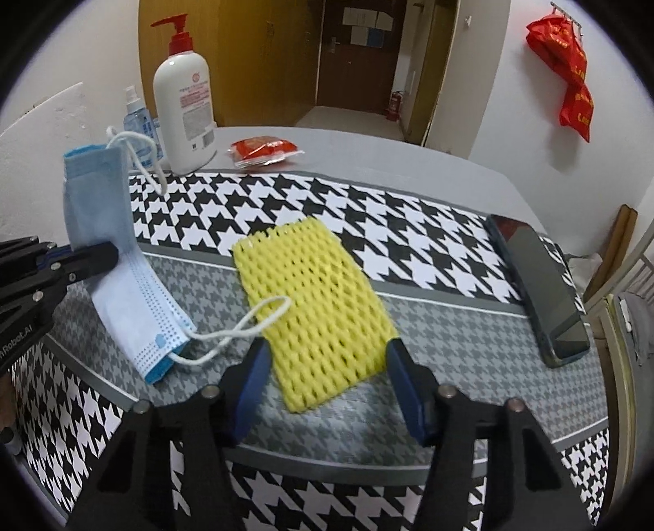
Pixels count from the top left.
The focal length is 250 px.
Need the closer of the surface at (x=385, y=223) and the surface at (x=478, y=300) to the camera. Of the surface at (x=385, y=223) and the surface at (x=478, y=300), the one in front from the camera's view is the surface at (x=478, y=300).
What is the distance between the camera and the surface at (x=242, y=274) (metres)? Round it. From the viewpoint of this photo, the surface at (x=242, y=274) is 0.15 m away.
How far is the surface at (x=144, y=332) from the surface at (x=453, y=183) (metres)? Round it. The Euclidean distance from the surface at (x=144, y=332) to the surface at (x=453, y=183) measures 0.33 m.
